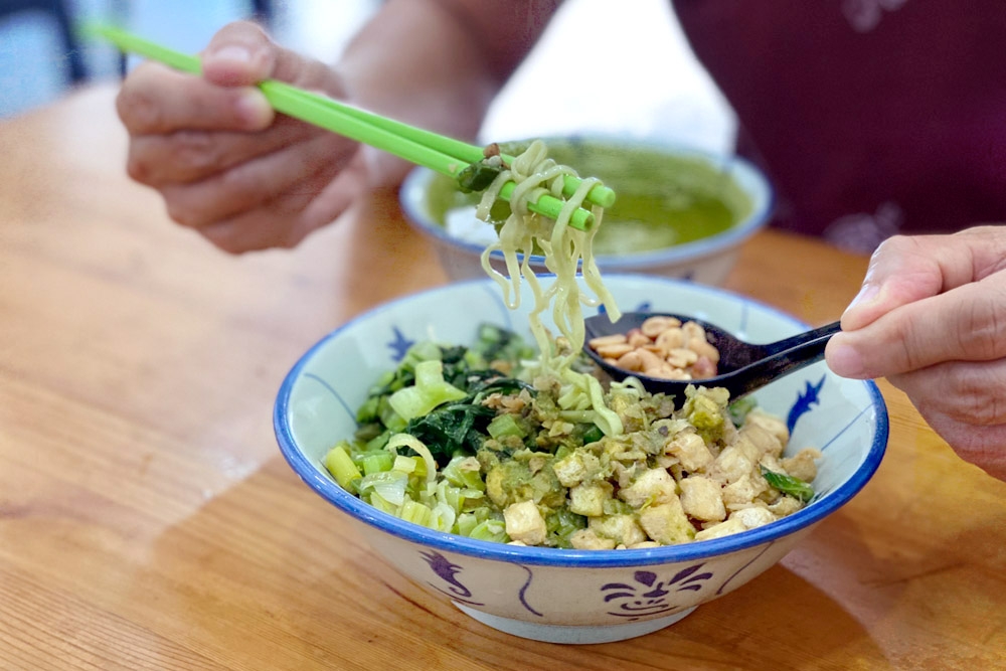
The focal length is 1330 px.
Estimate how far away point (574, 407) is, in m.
0.47
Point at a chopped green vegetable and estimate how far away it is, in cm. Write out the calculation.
Position in the image: (425, 391)
Endpoints: (394, 410), (444, 380)
Size in pixels = √((444 - 394)² + (410 - 380)²) = 58 px
Real size ≈ 2.1 cm
Distance from the camera = focal length · real size / size in pixels = 1330 · 2.1 / 58 = 48.2 cm
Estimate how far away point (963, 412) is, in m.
0.41
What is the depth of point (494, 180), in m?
0.46
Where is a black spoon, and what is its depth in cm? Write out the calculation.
Position in the image: (732, 354)
Endpoints: (583, 348), (821, 358)
Size in pixels = √((821 - 583)² + (358 - 348)²) = 238 px
Real size ≈ 8.4 cm
Distance from the camera = focal length · real size / size in pixels = 1330 · 8.4 / 238 = 46.9 cm
